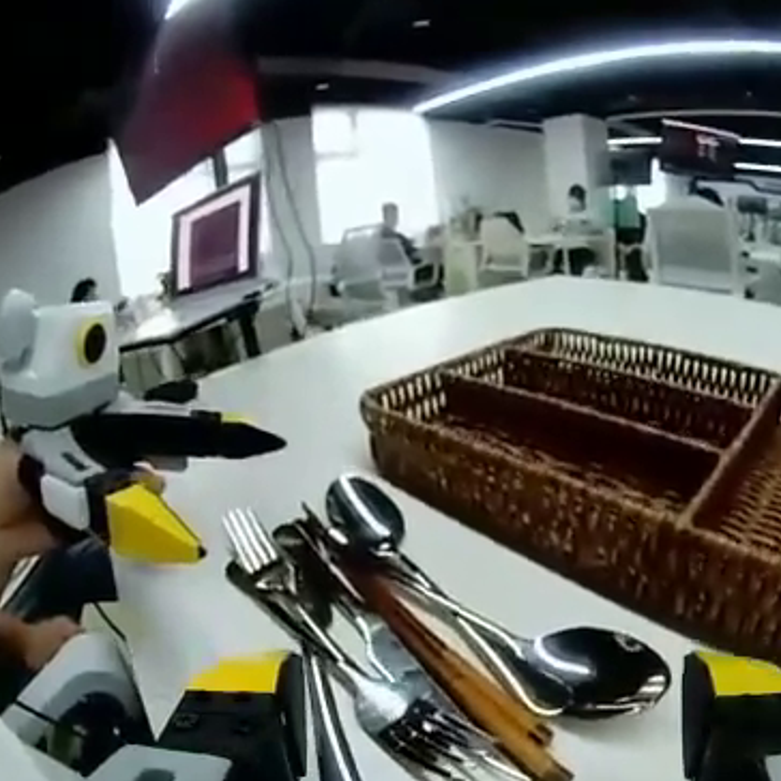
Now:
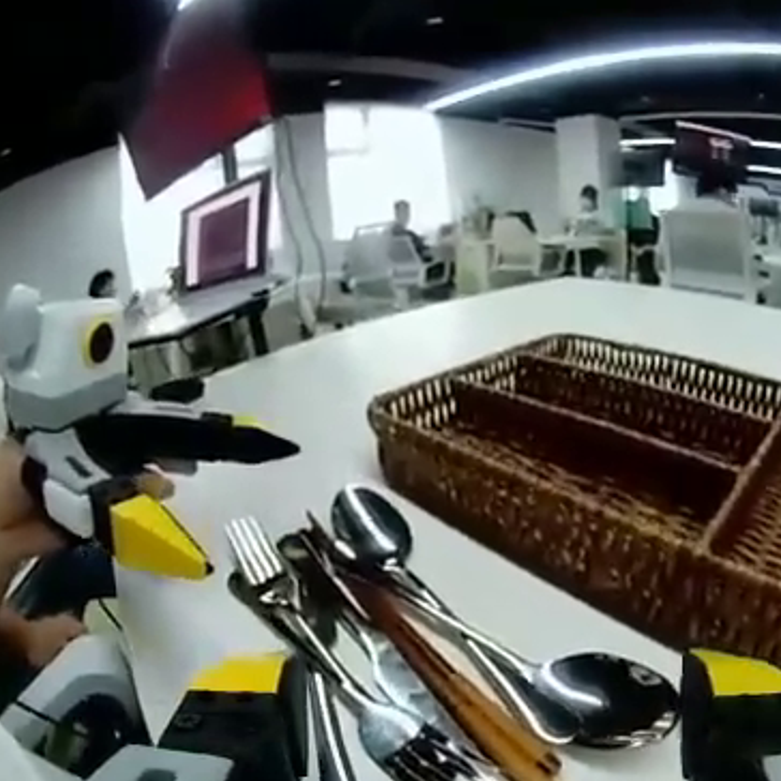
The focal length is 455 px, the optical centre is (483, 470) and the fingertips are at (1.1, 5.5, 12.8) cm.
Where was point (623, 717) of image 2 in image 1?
[609, 685]
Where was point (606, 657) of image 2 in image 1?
[594, 630]
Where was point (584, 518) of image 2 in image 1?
[570, 500]
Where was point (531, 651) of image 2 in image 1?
[521, 627]
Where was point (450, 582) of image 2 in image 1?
[441, 565]
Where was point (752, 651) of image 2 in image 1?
[738, 626]
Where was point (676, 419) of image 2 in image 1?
[661, 407]
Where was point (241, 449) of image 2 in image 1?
[228, 444]
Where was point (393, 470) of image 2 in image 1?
[385, 461]
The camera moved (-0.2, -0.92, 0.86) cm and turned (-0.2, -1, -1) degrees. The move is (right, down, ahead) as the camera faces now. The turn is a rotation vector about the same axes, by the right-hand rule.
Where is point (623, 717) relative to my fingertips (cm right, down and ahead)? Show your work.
Match in image 1: (609, 685)
Lens distortion: too large to triangulate
Estimated depth ≈ 14.4 cm
Right of the camera ≈ 5.2 cm
Down from the camera ≈ 9.2 cm
From the fingertips = (right, down, depth) - fingertips = (5.2, 9.2, 14.4) - (1.1, 5.5, 12.8) = (4.1, 3.7, 1.6) cm
Is that point where the fingertips would close? no
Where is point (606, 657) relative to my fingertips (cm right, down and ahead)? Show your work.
Match in image 1: (594, 630)
Lens distortion: too large to triangulate
Estimated depth ≈ 17.2 cm
Right of the camera ≈ 5.1 cm
Down from the camera ≈ 7.8 cm
From the fingertips = (right, down, depth) - fingertips = (5.1, 7.8, 17.2) - (1.1, 5.5, 12.8) = (4.0, 2.3, 4.4) cm
Is that point where the fingertips would close? no
